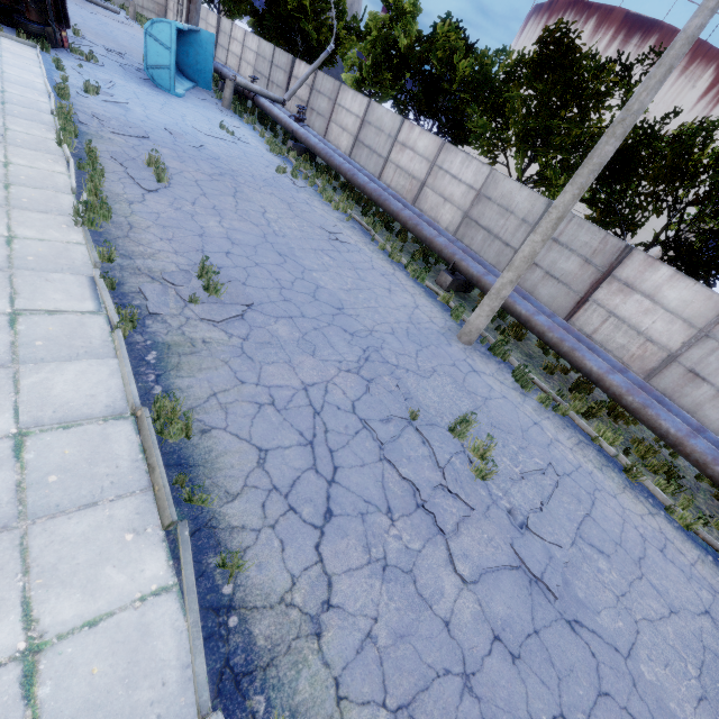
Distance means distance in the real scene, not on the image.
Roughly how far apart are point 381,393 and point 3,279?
584 centimetres

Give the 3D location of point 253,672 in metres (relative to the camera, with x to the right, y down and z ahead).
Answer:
(-0.89, 2.62, 3.01)

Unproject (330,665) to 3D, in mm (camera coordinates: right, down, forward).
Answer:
(-260, 2776, 3260)

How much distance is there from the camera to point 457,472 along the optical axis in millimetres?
5742

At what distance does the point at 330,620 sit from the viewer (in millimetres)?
3527

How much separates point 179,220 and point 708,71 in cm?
8905

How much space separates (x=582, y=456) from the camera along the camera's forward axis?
782 cm

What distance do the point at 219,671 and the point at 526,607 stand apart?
144 inches

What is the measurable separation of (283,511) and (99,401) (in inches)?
98.6

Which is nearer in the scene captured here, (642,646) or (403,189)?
(642,646)

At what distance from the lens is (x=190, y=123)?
15203mm

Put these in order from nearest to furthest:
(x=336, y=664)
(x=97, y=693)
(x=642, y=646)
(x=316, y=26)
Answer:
(x=97, y=693) → (x=336, y=664) → (x=642, y=646) → (x=316, y=26)

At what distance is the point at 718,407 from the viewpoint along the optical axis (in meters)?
9.68

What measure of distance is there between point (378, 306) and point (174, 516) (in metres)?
6.86

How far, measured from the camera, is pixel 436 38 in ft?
63.3

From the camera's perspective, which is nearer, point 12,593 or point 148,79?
point 12,593

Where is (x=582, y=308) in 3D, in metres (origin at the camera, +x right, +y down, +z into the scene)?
(7.39, -1.69, 11.91)

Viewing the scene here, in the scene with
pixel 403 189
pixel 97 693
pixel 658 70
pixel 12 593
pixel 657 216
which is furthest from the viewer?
pixel 403 189

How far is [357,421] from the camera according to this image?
5.78 meters

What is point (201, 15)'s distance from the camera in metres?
33.2

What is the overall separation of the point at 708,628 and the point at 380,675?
5.71m

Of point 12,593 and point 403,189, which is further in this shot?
point 403,189

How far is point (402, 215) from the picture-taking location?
1342 cm
